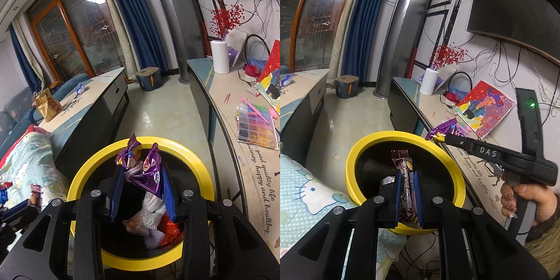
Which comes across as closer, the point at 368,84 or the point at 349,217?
the point at 349,217

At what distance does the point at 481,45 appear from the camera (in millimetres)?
680

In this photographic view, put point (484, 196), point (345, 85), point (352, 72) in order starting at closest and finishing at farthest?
point (484, 196), point (345, 85), point (352, 72)

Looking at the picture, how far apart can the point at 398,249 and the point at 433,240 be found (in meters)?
0.572

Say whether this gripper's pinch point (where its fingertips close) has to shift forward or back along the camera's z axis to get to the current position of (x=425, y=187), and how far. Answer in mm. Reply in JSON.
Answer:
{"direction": "back", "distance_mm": 35}

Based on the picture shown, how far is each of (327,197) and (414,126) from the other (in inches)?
26.11

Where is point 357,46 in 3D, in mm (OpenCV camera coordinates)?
(-782, -1242, 1276)

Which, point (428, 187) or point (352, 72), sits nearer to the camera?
point (428, 187)

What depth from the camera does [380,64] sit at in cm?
145.5

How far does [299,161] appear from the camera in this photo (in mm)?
531

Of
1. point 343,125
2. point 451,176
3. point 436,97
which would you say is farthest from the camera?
point 343,125

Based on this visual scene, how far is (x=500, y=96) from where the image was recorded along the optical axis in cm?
64.0

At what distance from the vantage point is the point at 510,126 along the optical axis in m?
0.624

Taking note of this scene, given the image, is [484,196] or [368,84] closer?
[484,196]

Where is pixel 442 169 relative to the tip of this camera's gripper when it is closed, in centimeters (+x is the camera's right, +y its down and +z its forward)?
(7.6, 4.4, 22.7)

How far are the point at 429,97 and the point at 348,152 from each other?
716 millimetres

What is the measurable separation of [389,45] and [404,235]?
173.7cm

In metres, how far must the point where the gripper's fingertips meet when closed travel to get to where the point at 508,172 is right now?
0.136

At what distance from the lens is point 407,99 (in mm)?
826

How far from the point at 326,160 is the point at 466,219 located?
961 mm

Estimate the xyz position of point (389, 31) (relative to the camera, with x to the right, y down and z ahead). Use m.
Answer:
(-0.335, -1.325, 1.166)

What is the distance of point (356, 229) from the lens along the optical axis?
49 mm

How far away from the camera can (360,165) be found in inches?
10.00

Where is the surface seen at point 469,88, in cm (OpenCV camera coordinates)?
(36.0, -36.8, 85.2)

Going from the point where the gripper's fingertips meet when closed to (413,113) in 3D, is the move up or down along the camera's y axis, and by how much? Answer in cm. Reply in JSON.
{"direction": "up", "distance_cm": 19.0}

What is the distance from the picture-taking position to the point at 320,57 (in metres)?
1.344

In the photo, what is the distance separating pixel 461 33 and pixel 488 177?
1.107 meters
